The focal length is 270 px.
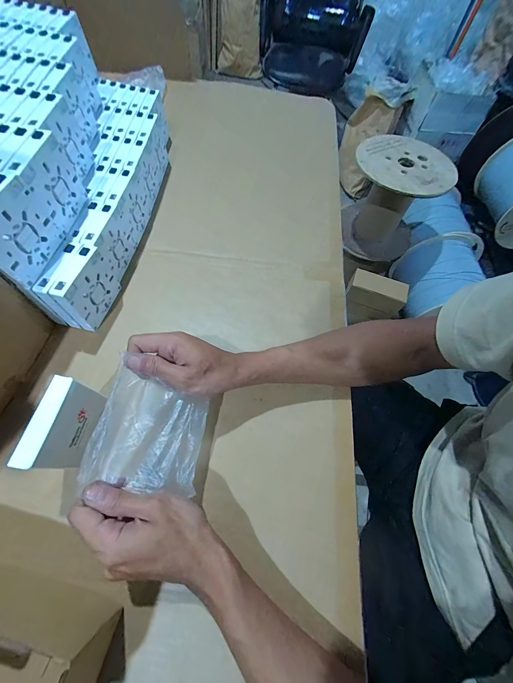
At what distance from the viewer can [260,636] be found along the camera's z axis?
0.218 metres

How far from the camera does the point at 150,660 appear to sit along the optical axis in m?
0.249

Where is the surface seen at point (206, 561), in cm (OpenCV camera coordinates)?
(-4.3, 18.7, 23.1)

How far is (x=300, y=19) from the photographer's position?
1.494m

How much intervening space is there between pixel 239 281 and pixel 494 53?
2092 millimetres

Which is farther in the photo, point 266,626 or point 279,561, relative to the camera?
point 279,561

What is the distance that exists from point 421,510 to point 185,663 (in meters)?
0.312

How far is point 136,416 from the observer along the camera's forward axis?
0.912 feet

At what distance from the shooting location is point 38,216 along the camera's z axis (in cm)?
32.0

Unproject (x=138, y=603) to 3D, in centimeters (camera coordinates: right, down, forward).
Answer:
(-11.6, 25.7, 26.6)

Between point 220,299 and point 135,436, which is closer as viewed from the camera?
point 135,436

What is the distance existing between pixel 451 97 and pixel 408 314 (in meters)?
1.106

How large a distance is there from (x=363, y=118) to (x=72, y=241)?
1723mm

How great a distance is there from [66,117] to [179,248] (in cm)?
22.2

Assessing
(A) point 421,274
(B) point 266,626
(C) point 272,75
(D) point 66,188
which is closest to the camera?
(B) point 266,626

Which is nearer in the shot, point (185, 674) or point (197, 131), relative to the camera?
point (185, 674)

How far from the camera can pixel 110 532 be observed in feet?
0.729

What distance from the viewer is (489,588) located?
0.953ft

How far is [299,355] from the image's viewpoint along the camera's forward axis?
0.329m

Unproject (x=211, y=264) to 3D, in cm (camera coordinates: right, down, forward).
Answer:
(-7.8, -13.3, 46.8)

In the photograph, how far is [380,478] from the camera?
44.5cm

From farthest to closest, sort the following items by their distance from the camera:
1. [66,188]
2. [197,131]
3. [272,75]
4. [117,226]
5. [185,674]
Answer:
[272,75], [197,131], [117,226], [66,188], [185,674]

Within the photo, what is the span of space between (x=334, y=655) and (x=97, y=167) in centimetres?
68.2
